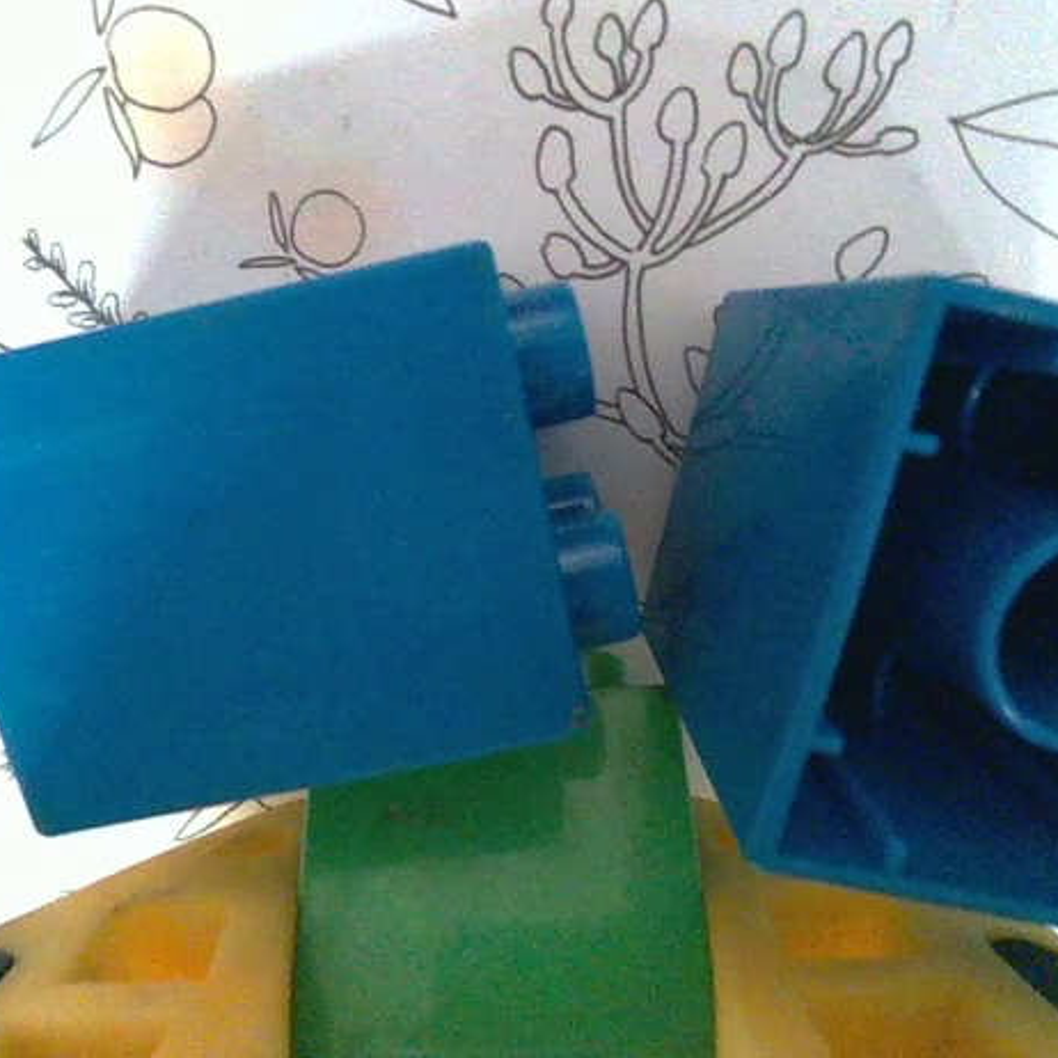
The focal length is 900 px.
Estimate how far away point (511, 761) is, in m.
0.070
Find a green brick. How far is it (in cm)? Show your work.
Location: (504, 903)
Endpoints: (303, 872), (697, 872)
Apparent size = 697 - 303 = 394 px
Real size ~ 3.0 cm
Distance = focal length * real size / apparent size = 900 * 3.0 / 394 = 6.9 cm
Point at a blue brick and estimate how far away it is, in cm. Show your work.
Location: (259, 553)
Endpoints: (218, 302), (330, 781)
Apparent size = sqrt((330 - 218)**2 + (781 - 302)**2) = 492 px
Real size ~ 3.1 cm
Distance = focal length * real size / apparent size = 900 * 3.1 / 492 = 5.7 cm
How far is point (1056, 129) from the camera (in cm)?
7.9
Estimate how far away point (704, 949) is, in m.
0.062
